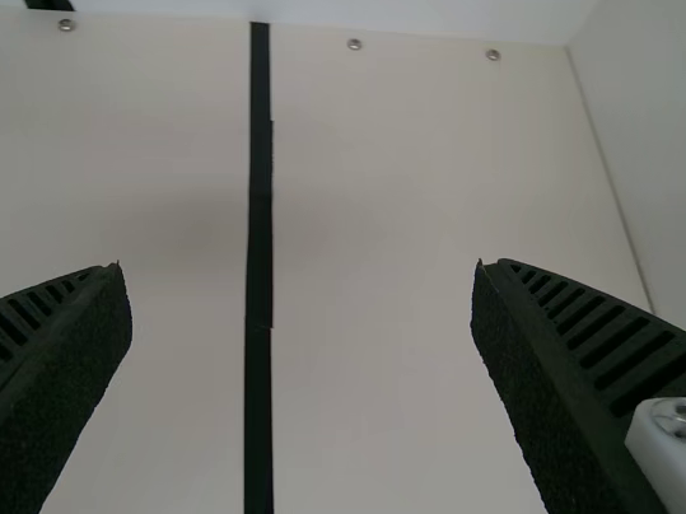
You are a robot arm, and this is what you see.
- Compare the spot at (676, 185) with the spot at (321, 505): which one is closer to the camera?
- the spot at (321, 505)
- From where this photo was taken, how far away is the spot at (185, 457), in mm?
- about 310 millimetres
- Please tell me the depth of the spot at (309, 280) as seen from the camera. Give it in mm.
- about 369 millimetres
- Estimate how far from the lens the spot at (71, 344) is. Give it in mm.
- about 88 millimetres
